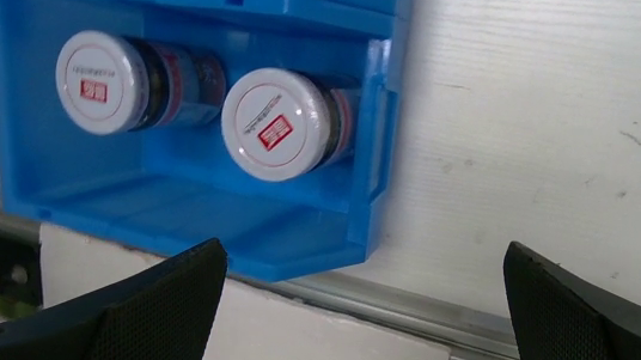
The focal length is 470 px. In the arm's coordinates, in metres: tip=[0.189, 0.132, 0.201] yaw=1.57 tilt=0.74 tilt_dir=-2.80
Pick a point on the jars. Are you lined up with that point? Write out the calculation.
Jars: at (101, 83)
Going straight down, the gripper lands at: (455, 173)
Gap right in the image ~ -0.200 m
Gap up in the image ~ 0.059 m
Image right, in the arm's axes = (cos(yaw), sin(yaw)) = (cos(1.57), sin(1.57)) = (0.001, 1.000)
Image up, in the arm's axes = (-sin(yaw), cos(yaw)) = (-1.000, 0.001)
Move = gap right * image right + gap up * image up = -0.200 * (0.001, 1.000) + 0.059 * (-1.000, 0.001) = (-0.059, -0.200) m
Target = tip + move = (0.189, 0.132) + (-0.059, -0.200) = (0.130, -0.068) m
Distance to move = sqrt((-0.059)**2 + (-0.200)**2) = 0.209 m
Lined up (within 0.02 m)? 0.209 >= 0.02, so no
